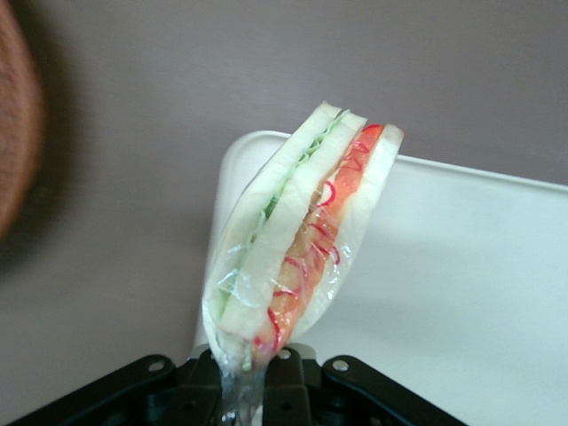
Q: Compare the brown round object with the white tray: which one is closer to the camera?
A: the brown round object
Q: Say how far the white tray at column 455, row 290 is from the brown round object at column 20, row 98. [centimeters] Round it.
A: about 34 cm
